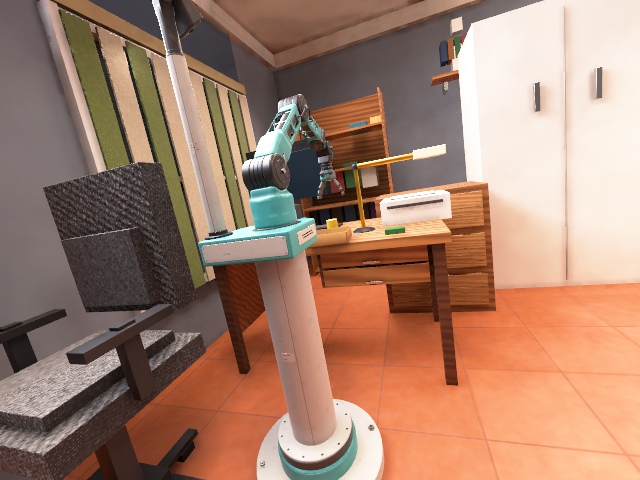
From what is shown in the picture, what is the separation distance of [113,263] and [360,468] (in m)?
1.098

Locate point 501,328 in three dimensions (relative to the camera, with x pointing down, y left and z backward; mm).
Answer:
(533, -1093, -1667)

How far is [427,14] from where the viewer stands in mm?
3008

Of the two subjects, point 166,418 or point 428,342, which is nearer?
point 166,418

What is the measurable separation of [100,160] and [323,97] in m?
2.852

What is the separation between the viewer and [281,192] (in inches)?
34.38

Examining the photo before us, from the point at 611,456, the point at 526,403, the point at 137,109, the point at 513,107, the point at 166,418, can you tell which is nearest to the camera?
the point at 611,456

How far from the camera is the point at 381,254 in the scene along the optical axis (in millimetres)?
1284

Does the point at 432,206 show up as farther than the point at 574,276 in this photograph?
No

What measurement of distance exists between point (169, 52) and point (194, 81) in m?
1.586

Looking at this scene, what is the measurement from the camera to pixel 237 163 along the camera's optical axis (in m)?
2.548

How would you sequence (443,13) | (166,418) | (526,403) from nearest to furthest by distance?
1. (526,403)
2. (166,418)
3. (443,13)

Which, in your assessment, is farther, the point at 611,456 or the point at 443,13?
the point at 443,13

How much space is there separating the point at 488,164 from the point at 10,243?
2.677m

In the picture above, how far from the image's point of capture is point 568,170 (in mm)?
1876

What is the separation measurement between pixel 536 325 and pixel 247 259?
1.763 metres

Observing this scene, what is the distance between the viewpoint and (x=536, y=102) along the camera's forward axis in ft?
5.955

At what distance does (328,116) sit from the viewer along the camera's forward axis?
3210mm

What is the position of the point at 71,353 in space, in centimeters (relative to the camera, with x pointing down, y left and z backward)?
(26.3, 57.5, -64.1)

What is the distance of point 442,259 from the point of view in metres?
1.186

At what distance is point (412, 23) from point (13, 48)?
135.01 inches

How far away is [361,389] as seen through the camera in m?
1.375

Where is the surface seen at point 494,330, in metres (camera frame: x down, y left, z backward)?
(0.542, -1.046, -1.659)
